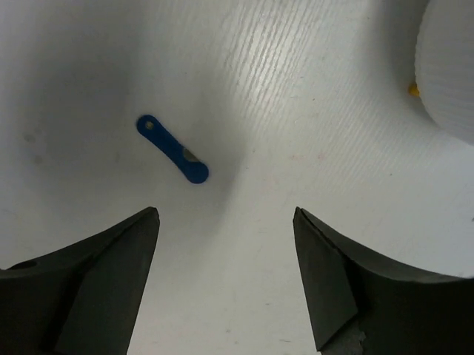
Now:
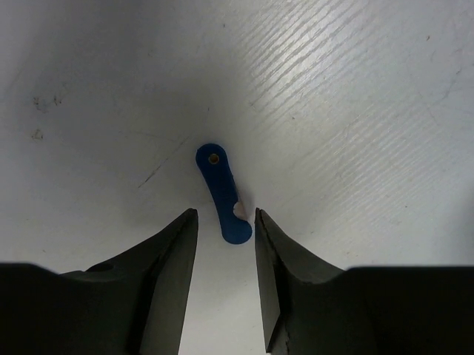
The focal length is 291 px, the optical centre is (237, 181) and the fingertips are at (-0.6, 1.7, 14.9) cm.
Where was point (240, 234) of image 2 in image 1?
[199, 173]
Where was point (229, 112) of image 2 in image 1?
[143, 89]
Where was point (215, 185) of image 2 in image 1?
[160, 143]
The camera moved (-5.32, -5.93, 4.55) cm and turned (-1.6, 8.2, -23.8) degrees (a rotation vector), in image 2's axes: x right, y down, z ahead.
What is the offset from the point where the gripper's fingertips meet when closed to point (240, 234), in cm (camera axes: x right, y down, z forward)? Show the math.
Match in image 1: (199, 173)
Lens distortion: small
With the camera's turn undone = (199, 173) rotated by (1.6, -8.2, 23.8) degrees = (165, 141)
Shift in y = 141 - 234 = -93 px
Pixels from centre = 141 - 181 = -40 px
Depth = (focal length · move down - pixels from centre · move ahead) / shift = (291 · (-5.93) - (-40) · 4.55) / (-93) = (-1725.63 - (-182)) / (-93) = -1543.63 / (-93) = 16.6 cm
Right of the camera = (x - centre x) · depth / focal length = (240 - 237) · 16.6 / 291 = 0.2 cm
Down from the camera = (y - centre y) · depth / focal length = (234 - 181) · 16.6 / 291 = 3.0 cm
From the fingertips = (right, down, depth) - fingertips = (0.2, 3.0, 16.6) - (-0.6, 1.7, 14.9) = (0.8, 1.3, 1.7) cm
Would closing now pinch that exact spot? no
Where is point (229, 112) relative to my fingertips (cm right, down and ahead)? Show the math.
Match in image 1: (143, 89)
Lens distortion: small
With the camera's turn undone = (143, 89) rotated by (1.6, -8.2, 23.8) degrees = (145, 35)
Shift in x = 145 - 229 = -84 px
Pixels from centre = 145 - 237 = -92 px
Depth = (focal length · move right - pixels from centre · move ahead) / shift = (291 · (-5.32) - (-92) · 4.55) / (-84) = (-1548.12 - (-418.6)) / (-84) = -1129.52 / (-84) = 13.4 cm
Right of the camera = (x - centre x) · depth / focal length = (229 - 237) · 13.4 / 291 = -0.4 cm
Down from the camera = (y - centre y) · depth / focal length = (112 - 181) · 13.4 / 291 = -3.2 cm
From the fingertips = (right, down, depth) - fingertips = (-0.4, -3.2, 13.4) - (-0.6, 1.7, 14.9) = (0.2, -4.9, -1.5) cm
Would closing now pinch that exact spot? no
